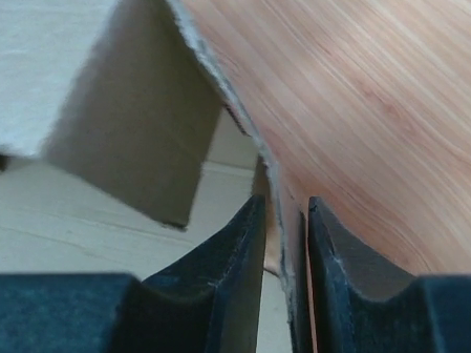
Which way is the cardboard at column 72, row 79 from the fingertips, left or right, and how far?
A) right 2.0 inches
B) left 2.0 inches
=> B) left 2.0 inches
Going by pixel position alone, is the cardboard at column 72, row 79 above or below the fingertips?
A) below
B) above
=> B) above
